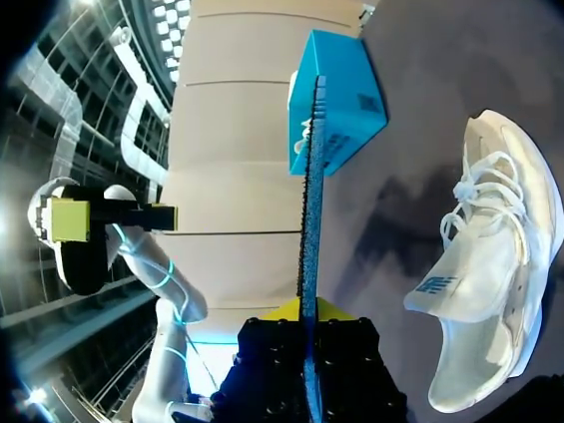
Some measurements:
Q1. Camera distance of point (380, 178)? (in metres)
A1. 0.395 metres

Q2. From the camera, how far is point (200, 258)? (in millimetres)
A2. 1602 millimetres

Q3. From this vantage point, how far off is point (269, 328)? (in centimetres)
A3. 7.7 centimetres

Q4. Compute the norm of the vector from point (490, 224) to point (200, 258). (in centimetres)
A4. 175.9 centimetres

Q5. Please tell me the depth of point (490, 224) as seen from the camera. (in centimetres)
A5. 8.6 centimetres

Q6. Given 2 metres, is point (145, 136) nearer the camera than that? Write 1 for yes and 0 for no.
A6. 0

